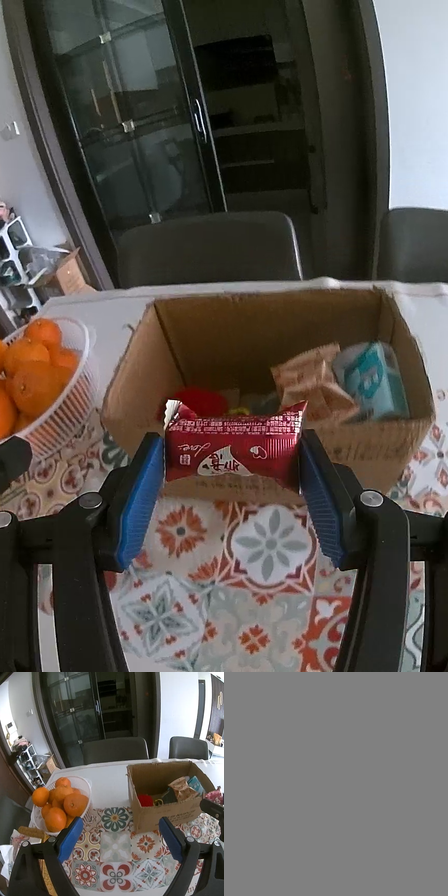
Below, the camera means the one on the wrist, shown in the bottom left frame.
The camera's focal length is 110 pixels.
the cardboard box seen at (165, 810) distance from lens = 20 centimeters
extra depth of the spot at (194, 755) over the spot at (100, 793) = 12 centimeters
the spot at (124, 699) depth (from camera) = 239 centimeters
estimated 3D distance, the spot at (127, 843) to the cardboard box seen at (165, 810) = 16 centimeters
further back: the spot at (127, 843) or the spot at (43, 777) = the spot at (43, 777)
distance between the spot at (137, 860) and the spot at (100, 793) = 29 centimeters
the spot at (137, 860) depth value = 24 centimeters
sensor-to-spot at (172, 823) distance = 26 centimeters
